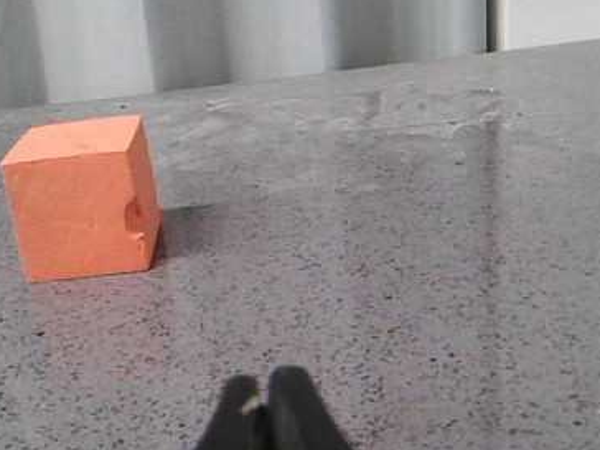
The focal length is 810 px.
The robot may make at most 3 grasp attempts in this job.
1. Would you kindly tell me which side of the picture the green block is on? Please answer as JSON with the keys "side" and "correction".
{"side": "left", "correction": "The block is orange, not green."}
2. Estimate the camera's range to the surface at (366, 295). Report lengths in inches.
13.7 in
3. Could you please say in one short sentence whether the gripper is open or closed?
The gripper looks closed, with its tips together.
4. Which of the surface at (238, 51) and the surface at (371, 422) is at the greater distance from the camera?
the surface at (238, 51)
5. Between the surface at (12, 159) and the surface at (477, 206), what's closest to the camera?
the surface at (12, 159)
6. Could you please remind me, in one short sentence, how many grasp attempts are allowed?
At most 3 grasp attempts are allowed.
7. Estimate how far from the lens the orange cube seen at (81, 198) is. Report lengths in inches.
14.7 in
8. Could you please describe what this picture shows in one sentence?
An orange cube sits on the left of a shiny, speckled grey surface, with dark gripper tips at the bottom edge and a pale, ridged backdrop behind.
